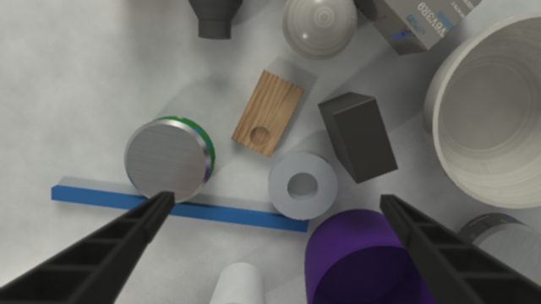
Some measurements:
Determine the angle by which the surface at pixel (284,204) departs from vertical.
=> 90 deg
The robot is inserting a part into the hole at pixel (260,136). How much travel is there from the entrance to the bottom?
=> 0.4 cm
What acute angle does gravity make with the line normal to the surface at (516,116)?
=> 0 deg
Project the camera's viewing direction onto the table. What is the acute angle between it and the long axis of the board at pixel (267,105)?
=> 25 deg
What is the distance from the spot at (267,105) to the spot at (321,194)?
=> 10.6 cm
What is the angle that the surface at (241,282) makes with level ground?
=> 86 deg
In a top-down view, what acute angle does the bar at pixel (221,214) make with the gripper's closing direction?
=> 7 deg
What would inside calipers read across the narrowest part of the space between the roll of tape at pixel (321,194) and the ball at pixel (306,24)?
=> 9.0 cm
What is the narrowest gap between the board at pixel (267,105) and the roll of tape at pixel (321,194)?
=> 0.9 cm
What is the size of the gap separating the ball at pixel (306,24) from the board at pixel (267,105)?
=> 2.8 cm
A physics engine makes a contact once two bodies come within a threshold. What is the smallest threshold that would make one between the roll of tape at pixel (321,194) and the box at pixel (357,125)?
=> 1.0 cm
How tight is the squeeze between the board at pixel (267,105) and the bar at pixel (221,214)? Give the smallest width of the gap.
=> 6.4 cm
